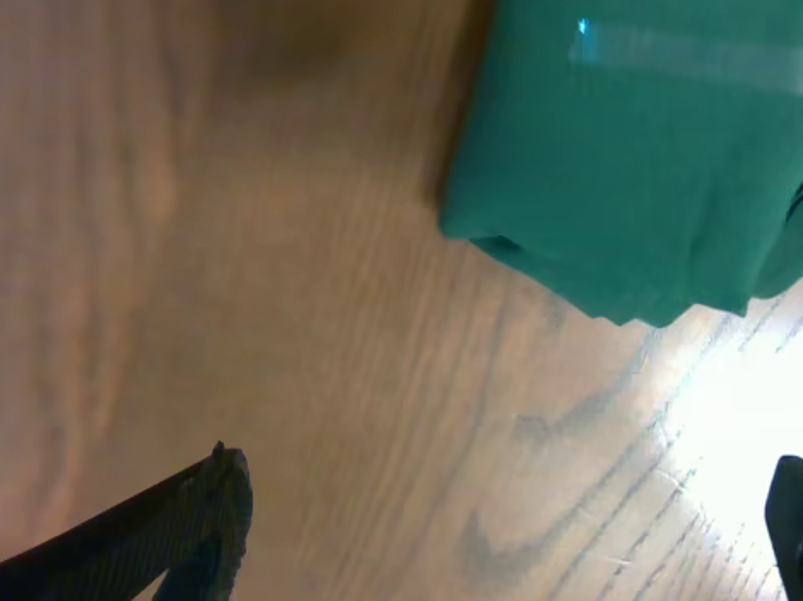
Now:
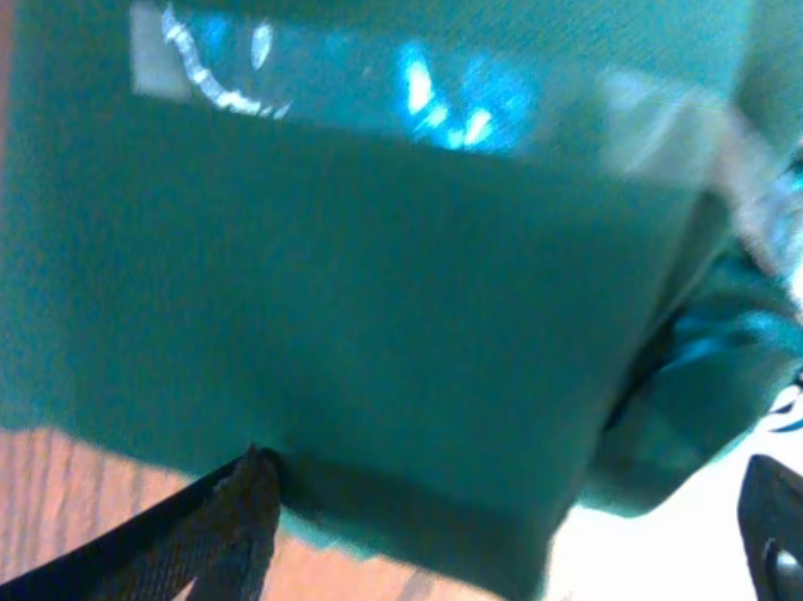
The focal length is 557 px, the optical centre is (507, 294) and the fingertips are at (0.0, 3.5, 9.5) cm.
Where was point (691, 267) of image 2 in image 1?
out of view
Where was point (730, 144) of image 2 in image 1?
out of view
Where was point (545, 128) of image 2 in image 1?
[773, 76]
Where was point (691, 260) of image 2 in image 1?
out of view
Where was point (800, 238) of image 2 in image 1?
out of view
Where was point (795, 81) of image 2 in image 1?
out of view
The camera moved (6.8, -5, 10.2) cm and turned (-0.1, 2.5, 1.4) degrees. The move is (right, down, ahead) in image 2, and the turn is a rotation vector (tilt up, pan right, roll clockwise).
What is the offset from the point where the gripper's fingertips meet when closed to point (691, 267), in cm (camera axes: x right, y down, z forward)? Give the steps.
Match in image 1: out of view, so can't triangulate
Depth by eye: about 8.2 cm
Right of the camera = (x - centre x) * depth / focal length = (691 - 507) * 8.2 / 557 = 2.7 cm
Down from the camera = (y - centre y) * depth / focal length = (267 - 294) * 8.2 / 557 = -0.4 cm
From the fingertips = (right, down, depth) - fingertips = (2.7, -0.4, 8.2) - (0.0, 3.5, 9.5) = (2.7, -3.9, -1.3) cm
Would the fingertips close on that exact spot? no
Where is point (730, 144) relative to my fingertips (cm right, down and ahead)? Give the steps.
Match in image 1: out of view, so can't triangulate
Depth by eye: about 7.6 cm
Right of the camera = (x - centre x) * depth / focal length = (730 - 507) * 7.6 / 557 = 3.0 cm
Down from the camera = (y - centre y) * depth / focal length = (144 - 294) * 7.6 / 557 = -2.0 cm
From the fingertips = (right, down, depth) - fingertips = (3.0, -2.0, 7.6) - (0.0, 3.5, 9.5) = (3.0, -5.5, -1.9) cm
Would the fingertips close on that exact spot? no
